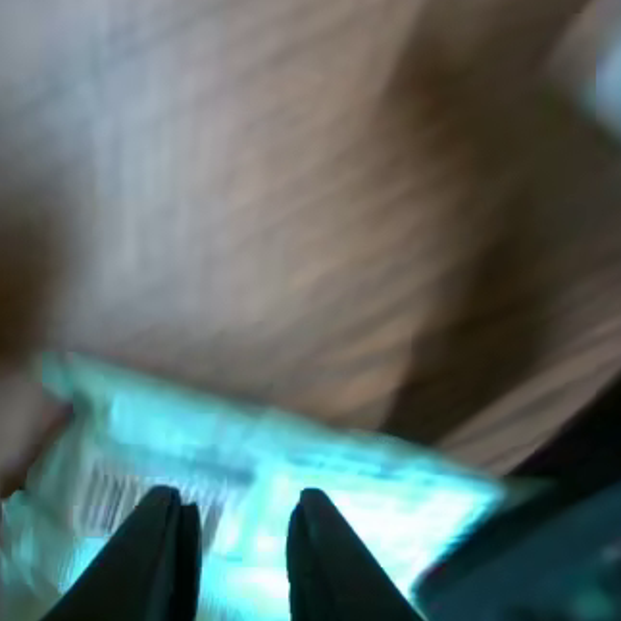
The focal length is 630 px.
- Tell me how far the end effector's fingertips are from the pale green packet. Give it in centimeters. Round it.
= 2
